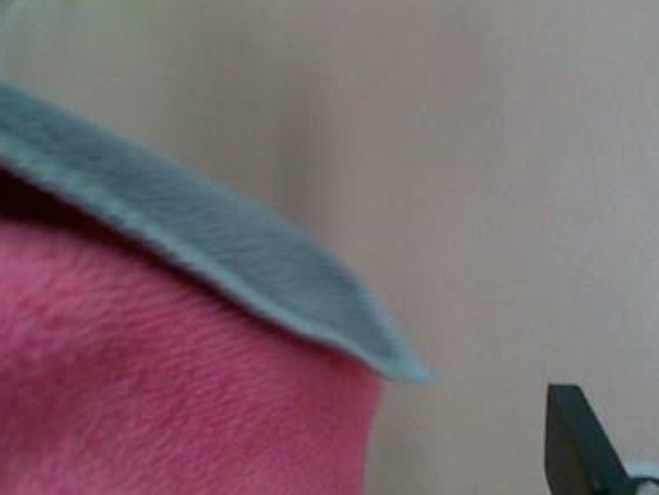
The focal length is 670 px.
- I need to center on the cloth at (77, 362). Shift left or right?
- Left.
